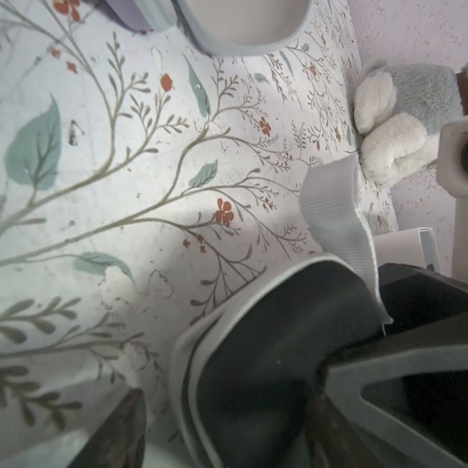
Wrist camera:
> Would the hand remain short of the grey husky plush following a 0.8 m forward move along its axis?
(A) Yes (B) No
(B) No
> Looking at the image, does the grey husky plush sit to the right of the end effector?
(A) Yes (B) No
(A) Yes
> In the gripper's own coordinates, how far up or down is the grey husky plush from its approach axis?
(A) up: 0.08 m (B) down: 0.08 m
(A) up: 0.08 m
